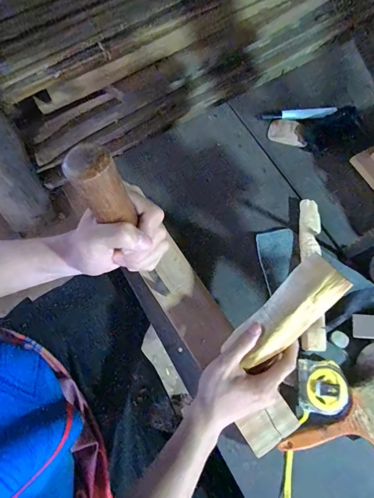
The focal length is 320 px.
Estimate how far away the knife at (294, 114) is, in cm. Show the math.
Edge pixels: (259, 117), (335, 112)
Real size parallel to the image plane ≈ 13.9 cm
Apparent size = √((335 - 259)² + (117 - 112)²) = 76 px
Distance from the camera = focal length · real size / apparent size = 320 · 13.9 / 76 = 58.5 cm
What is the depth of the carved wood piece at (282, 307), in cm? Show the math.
Edge pixels: (335, 269), (240, 365)
Real size parallel to the image plane ≈ 16.1 cm
Apparent size = √((335 - 240)² + (365 - 269)²) = 135 px
Distance from the camera = focal length · real size / apparent size = 320 · 16.1 / 135 = 38.2 cm
